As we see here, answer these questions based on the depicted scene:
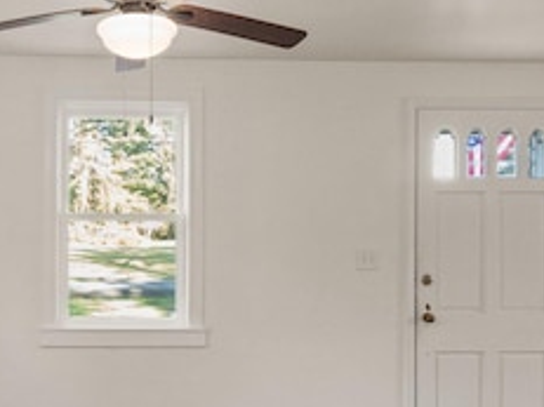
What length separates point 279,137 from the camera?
490cm

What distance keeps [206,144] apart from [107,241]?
832 mm

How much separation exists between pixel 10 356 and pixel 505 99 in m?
3.35

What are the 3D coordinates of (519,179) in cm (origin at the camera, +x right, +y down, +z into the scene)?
(145, -14, 521)

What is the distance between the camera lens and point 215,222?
189 inches

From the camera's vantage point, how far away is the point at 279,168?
490 cm

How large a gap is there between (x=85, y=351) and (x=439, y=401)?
7.05ft

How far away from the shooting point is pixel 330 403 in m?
4.91

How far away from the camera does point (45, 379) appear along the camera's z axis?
4.55 m

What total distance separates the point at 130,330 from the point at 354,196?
157 centimetres

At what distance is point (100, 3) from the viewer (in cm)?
358

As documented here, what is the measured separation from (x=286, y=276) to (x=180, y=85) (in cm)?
131

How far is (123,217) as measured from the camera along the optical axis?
4.75 meters

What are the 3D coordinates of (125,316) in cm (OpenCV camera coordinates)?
(-89, 69, 476)

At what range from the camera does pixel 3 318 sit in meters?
4.50

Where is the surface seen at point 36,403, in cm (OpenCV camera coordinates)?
(-139, 118, 453)

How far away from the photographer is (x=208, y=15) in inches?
107

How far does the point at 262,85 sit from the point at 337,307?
1.40 meters
